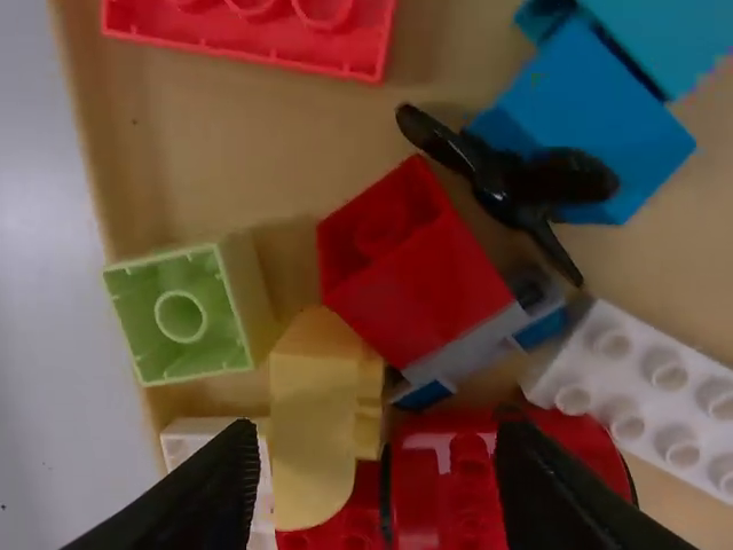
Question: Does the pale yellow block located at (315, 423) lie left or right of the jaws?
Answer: left

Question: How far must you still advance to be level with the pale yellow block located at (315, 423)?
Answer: ~1.0 centimeters

